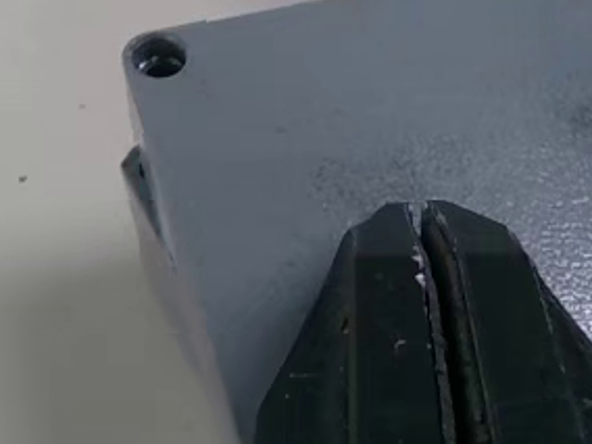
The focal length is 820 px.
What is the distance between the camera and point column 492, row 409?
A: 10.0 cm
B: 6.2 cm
B
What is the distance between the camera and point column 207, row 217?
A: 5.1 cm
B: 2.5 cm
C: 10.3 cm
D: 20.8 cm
C
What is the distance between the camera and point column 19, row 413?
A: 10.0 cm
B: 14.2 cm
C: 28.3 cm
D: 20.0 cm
B
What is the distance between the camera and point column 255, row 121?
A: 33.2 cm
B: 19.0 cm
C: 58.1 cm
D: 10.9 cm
D
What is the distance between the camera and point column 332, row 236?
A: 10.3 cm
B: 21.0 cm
A
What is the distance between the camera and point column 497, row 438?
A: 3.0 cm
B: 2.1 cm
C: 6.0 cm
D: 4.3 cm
C
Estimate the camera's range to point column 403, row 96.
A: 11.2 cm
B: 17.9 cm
A
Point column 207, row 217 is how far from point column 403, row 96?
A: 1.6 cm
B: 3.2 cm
B
